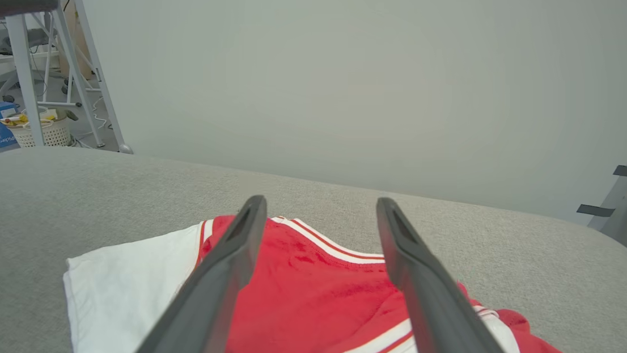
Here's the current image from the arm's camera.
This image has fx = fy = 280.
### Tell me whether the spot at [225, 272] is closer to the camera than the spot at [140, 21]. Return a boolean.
true

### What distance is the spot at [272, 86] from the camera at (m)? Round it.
The camera sees the spot at [272, 86] at a depth of 0.60 meters.

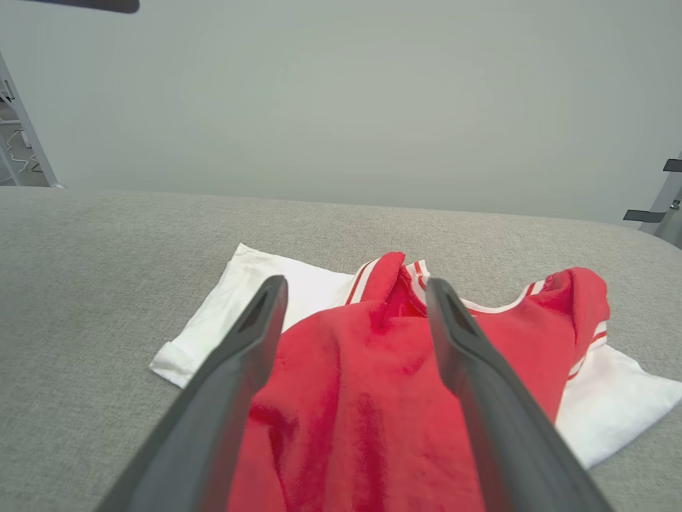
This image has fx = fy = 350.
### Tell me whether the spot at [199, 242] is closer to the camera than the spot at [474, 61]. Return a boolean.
true

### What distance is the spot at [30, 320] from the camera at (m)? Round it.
The camera sees the spot at [30, 320] at a depth of 0.25 meters.

